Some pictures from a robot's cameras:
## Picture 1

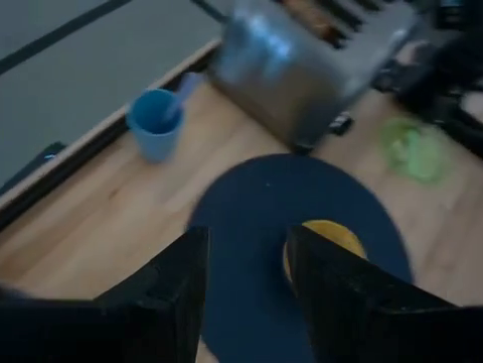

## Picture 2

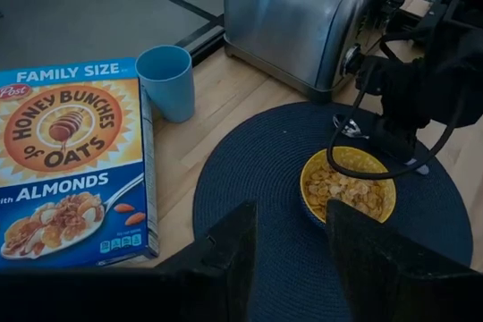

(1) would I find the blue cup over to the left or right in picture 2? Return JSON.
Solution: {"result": "left"}
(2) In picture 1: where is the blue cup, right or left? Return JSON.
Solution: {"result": "left"}
